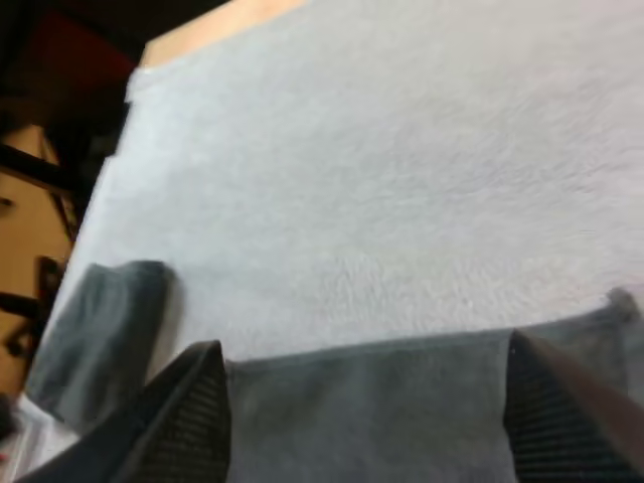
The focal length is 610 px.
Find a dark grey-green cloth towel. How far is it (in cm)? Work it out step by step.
Pixel: (91, 364)
Endpoints: (62, 420), (149, 260)
Apparent size = sqrt((149 - 62)^2 + (420 - 260)^2) = 182 px
True size ≈ 15.0 cm
Distance = focal length * true size / apparent size = 610 * 15.0 / 182 = 50.3 cm
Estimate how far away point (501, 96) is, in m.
0.349
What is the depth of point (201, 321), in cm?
47.2
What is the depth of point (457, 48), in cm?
38.3
